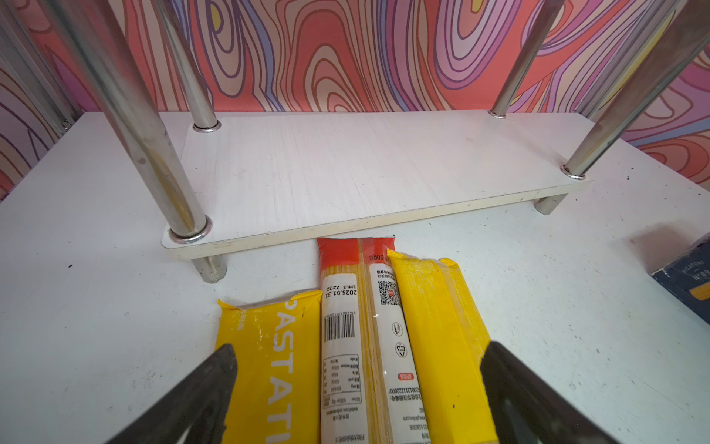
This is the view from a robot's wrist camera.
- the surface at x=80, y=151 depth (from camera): 35.0 cm
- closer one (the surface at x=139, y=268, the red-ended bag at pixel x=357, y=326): the red-ended bag at pixel x=357, y=326
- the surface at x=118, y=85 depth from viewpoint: 12.6 cm
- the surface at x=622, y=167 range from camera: 51.0 cm
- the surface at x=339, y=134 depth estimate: 33.3 cm
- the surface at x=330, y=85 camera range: 52.0 cm
